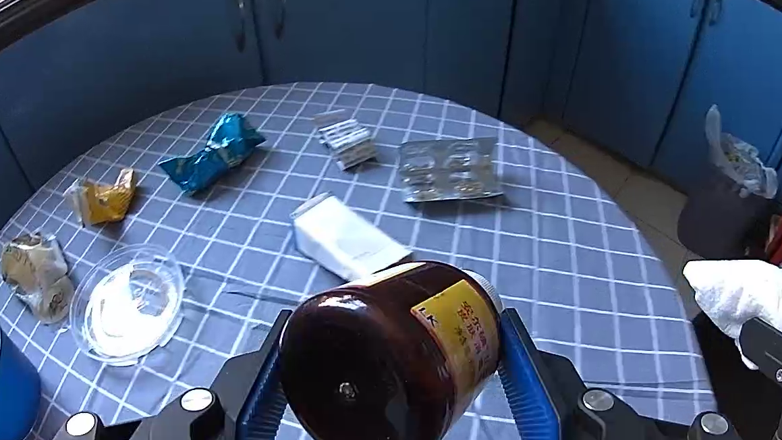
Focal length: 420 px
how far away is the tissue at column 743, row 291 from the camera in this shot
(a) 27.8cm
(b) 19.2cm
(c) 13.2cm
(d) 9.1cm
c

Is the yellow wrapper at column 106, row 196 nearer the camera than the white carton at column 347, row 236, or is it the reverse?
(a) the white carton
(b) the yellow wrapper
a

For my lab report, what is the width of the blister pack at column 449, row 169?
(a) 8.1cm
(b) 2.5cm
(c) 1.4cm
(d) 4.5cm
d

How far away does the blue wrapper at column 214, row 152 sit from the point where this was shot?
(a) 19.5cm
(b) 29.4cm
b

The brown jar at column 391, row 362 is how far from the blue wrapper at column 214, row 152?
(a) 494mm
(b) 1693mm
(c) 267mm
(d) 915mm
c

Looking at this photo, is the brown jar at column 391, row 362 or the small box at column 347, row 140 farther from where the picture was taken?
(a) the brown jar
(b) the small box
b

